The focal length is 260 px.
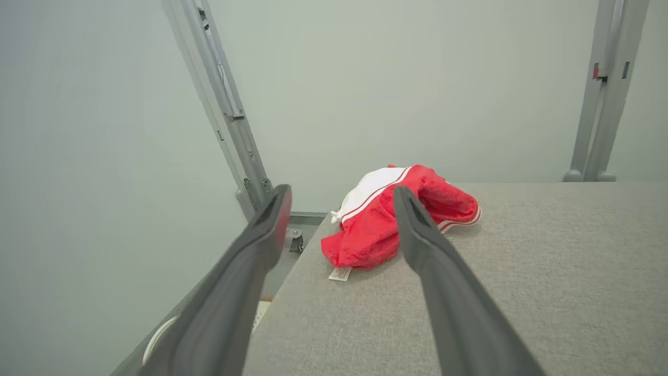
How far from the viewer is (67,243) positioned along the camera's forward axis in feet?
1.627

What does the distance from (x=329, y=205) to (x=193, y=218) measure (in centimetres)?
45.0

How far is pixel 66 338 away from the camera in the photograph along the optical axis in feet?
1.593

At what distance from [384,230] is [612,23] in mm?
666

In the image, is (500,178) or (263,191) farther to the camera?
(263,191)

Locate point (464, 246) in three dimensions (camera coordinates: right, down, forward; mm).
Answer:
(158, 81, 306)

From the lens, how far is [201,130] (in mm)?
782

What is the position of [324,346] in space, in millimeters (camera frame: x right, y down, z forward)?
(-8, 162, 245)

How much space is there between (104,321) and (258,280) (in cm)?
75.0

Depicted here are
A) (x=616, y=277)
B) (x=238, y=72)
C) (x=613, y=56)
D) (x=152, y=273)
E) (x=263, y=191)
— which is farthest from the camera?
(x=263, y=191)

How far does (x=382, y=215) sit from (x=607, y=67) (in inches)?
25.10

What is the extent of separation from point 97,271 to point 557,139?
112.4 cm

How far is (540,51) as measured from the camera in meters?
0.549

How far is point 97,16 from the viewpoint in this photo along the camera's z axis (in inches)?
20.36

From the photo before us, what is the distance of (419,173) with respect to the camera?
0.312 metres

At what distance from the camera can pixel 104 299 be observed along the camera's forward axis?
55.6 centimetres

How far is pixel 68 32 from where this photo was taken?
47.6 cm

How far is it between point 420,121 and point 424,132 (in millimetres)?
34

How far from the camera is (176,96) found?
0.703 metres

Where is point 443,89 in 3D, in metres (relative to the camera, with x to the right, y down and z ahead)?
(0.284, -0.231, 0.651)

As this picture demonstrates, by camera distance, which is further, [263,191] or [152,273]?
[263,191]

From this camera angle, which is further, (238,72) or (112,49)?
(238,72)

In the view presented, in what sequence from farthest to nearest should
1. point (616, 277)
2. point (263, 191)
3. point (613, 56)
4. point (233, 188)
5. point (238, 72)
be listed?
point (263, 191), point (233, 188), point (238, 72), point (613, 56), point (616, 277)
